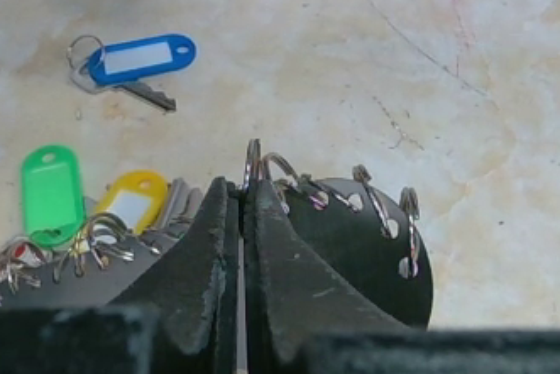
[request] Hey, how wide's the glossy green tag at (49,180)?
[reply] 0.024 meters
[request] Distance from the yellow tag at (134,200) to the glossy green tag at (49,180)?
[reply] 0.035 meters
